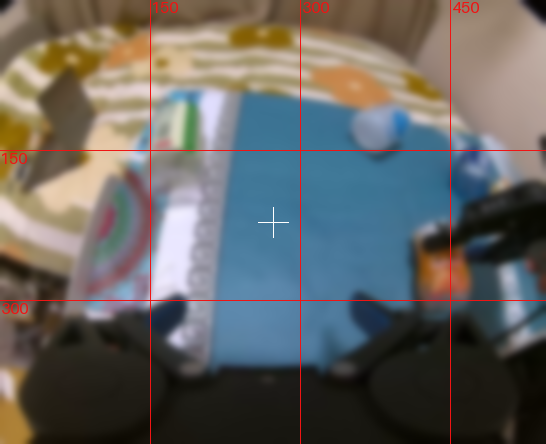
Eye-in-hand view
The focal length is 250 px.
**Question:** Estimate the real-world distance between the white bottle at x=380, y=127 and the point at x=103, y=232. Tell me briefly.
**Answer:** I get 13.5 inches.

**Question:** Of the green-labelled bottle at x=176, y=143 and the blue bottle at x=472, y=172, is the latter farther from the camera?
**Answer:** Yes.

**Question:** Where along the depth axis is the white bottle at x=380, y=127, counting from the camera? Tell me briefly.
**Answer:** Maybe 10.8 inches.

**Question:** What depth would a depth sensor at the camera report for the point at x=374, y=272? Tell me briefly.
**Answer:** About 9.8 inches from the camera.

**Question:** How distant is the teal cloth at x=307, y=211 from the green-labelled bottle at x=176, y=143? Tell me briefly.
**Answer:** ~6.0 inches

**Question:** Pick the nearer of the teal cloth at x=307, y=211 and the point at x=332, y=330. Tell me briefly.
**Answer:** The point at x=332, y=330 sits closer.

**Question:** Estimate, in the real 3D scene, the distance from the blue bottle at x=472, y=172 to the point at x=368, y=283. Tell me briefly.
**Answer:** Looks like 9.5 inches.

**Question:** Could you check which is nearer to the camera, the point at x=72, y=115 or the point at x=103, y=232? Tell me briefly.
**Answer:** It looks like the point at x=103, y=232 is nearer.

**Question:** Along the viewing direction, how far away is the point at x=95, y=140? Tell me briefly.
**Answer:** It's 21.1 inches away.

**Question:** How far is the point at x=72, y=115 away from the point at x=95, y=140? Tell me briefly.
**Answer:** That's roughly 4.1 inches.

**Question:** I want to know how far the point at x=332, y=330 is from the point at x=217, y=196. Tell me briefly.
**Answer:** About 7.1 inches.

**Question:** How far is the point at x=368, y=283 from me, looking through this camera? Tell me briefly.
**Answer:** Somewhere near 9.6 inches.

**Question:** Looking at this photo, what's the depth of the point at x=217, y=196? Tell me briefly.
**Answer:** The depth is 10.7 inches.

